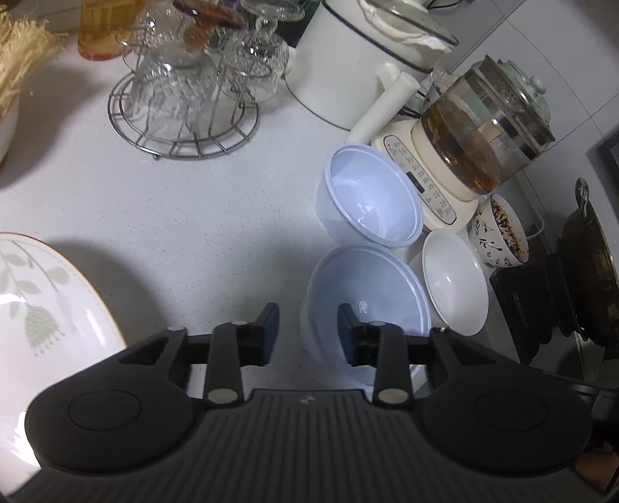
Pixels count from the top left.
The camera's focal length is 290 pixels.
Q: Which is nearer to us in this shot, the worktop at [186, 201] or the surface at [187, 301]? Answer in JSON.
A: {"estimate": "surface at [187, 301]"}
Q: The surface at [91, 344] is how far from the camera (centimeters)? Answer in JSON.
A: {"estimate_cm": 13.7}
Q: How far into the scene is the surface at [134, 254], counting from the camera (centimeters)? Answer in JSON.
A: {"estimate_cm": 19.0}
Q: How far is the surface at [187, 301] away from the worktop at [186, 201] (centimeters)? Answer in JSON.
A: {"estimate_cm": 8.5}
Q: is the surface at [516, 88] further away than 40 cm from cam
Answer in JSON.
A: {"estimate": false}
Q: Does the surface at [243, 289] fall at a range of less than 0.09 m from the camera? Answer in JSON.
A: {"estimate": false}
